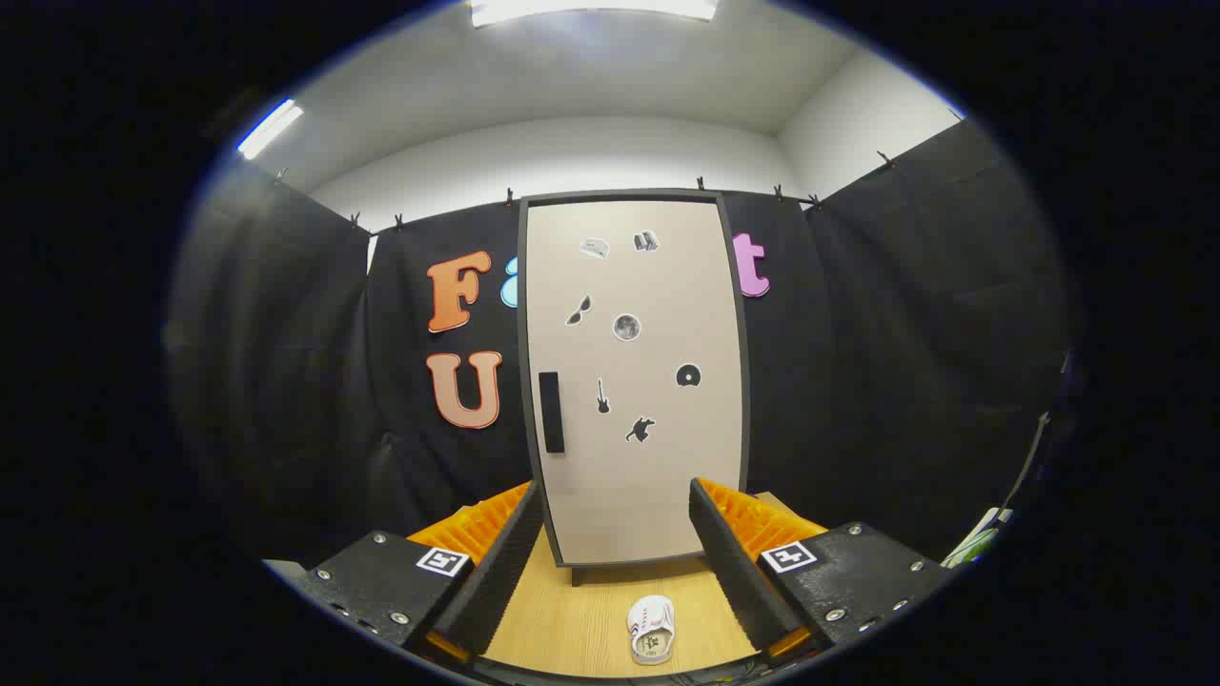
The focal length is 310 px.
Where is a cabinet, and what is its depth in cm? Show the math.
Position in the image: (635, 380)
Edges: (530, 384), (743, 372)
Size in pixels = sqrt((743 - 530)**2 + (384 - 372)**2) = 213 px
Physical size ~ 34.4 cm
Distance = focal length * physical size / size in pixels = 310 * 34.4 / 213 = 50.1 cm
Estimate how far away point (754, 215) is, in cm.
112.4
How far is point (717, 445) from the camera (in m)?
0.48
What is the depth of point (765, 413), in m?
1.13
